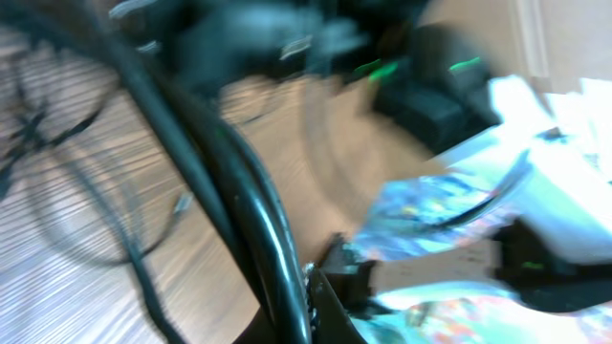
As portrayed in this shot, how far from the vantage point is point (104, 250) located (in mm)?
333

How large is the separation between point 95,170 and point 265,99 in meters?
0.327

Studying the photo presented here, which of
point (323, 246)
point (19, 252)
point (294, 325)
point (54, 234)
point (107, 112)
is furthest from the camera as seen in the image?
point (323, 246)

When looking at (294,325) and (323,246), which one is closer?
(294,325)

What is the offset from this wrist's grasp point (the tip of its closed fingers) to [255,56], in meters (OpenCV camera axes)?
(-0.027, -0.096, 0.072)

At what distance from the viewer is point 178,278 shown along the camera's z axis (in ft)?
1.297

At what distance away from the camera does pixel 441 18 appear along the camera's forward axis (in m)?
0.798

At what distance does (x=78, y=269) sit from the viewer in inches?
12.25

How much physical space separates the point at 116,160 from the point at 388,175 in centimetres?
84.9

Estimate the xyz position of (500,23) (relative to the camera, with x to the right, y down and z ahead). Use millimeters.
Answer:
(475, -366, 754)

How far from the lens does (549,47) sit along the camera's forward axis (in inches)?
29.28

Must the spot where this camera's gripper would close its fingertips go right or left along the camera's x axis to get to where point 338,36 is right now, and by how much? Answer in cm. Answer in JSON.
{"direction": "right", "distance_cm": 2.0}

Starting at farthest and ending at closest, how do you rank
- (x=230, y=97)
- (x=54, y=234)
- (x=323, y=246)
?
(x=323, y=246) > (x=230, y=97) > (x=54, y=234)

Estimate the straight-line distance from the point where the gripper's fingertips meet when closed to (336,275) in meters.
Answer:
0.494

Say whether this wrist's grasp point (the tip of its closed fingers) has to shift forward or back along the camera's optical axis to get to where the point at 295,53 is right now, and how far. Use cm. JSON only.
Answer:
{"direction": "forward", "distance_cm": 8.5}

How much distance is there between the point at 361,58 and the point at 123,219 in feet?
1.036

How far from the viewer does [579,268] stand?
27.3cm

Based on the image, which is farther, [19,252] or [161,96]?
[19,252]

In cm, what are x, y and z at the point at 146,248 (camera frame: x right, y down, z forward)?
(-19.2, 9.1, 36.9)

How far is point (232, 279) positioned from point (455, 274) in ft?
1.005

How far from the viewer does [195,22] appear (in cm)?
14.2

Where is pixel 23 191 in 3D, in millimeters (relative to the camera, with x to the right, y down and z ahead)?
(-265, 18, 287)

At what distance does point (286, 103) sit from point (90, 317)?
47.7cm

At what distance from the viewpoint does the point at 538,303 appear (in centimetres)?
30.5

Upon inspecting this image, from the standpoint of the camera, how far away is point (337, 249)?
67.1 cm

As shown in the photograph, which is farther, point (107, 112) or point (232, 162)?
point (107, 112)

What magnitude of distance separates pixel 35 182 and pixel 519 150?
42.0 cm
